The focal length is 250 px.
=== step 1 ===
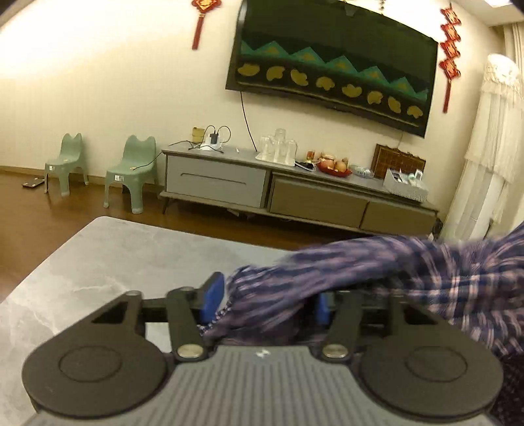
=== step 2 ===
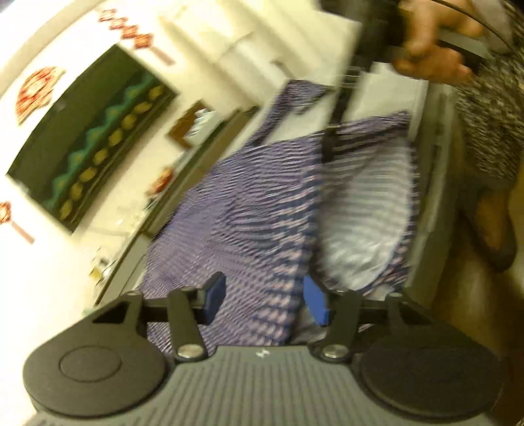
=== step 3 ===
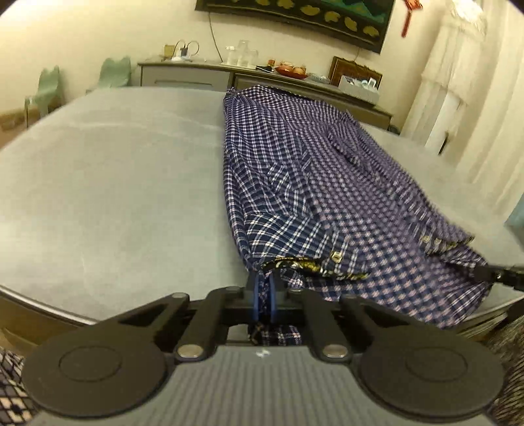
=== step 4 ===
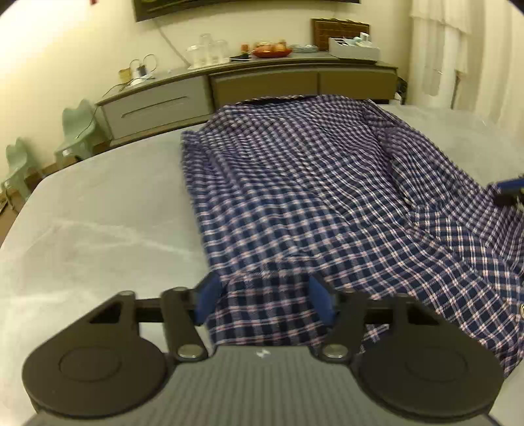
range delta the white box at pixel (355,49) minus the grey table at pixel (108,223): 0.80 m
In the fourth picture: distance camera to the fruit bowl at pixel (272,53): 1.08 m
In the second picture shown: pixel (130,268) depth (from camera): 1.46 m
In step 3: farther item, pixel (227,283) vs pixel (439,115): Pixel (439,115)
